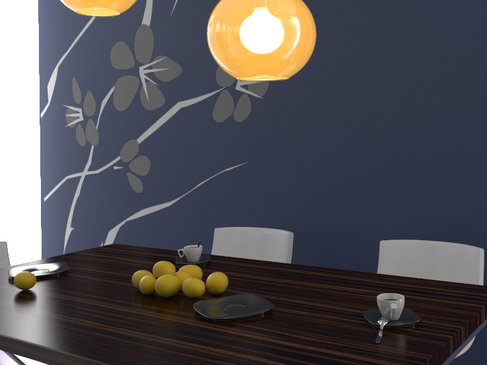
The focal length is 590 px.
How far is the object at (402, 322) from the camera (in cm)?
172.7
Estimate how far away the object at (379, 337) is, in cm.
162.2
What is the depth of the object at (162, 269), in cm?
211.5
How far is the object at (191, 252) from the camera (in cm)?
259.1
